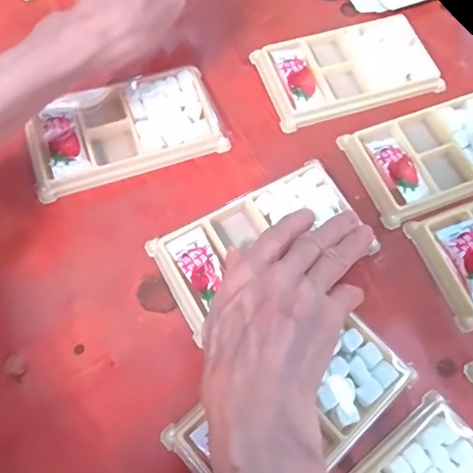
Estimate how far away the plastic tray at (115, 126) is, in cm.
36.2
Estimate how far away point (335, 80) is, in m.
0.387
